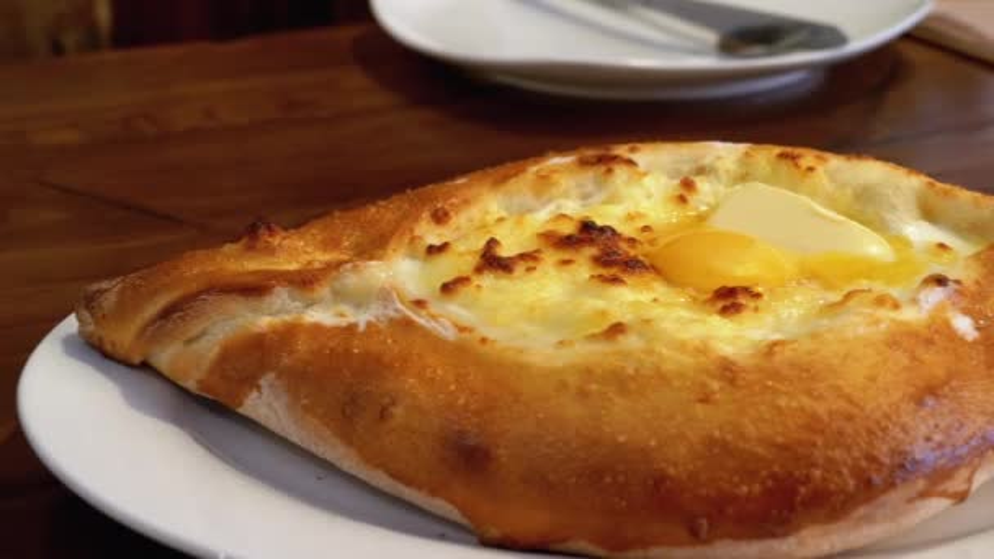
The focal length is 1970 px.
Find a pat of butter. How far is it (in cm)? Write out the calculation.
Position in the image: (795, 223)
Edges: (721, 203), (893, 250)
Apparent size = √((893 − 721)² + (250 − 203)²) = 178 px
Real size ≈ 4.6 cm
Distance from the camera = focal length × real size / apparent size = 1970 × 4.6 / 178 = 50.9 cm
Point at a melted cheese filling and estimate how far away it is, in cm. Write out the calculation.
Position in the image: (656, 268)
Edges: (396, 268), (960, 259)
Apparent size = √((960 − 396)² + (268 − 259)²) = 564 px
Real size ≈ 14.1 cm
Distance from the camera = focal length × real size / apparent size = 1970 × 14.1 / 564 = 49.2 cm
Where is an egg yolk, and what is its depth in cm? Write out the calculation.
Position in the image: (769, 262)
Edges: (648, 255), (922, 268)
Apparent size = √((922 − 648)² + (268 − 255)²) = 274 px
Real size ≈ 6.9 cm
Distance from the camera = focal length × real size / apparent size = 1970 × 6.9 / 274 = 49.6 cm
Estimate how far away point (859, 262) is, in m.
0.496
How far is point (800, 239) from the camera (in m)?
0.503
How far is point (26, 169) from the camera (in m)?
0.741
